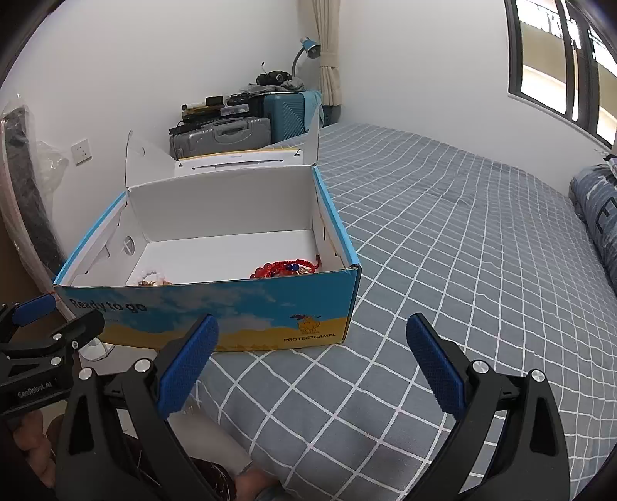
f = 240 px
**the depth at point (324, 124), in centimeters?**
129.0 cm

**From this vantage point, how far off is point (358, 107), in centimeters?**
120.6 cm

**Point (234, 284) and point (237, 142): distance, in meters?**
0.937 m

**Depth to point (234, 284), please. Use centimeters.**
16.8 cm

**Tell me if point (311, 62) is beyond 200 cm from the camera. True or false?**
False

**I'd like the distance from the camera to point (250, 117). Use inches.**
38.4 in

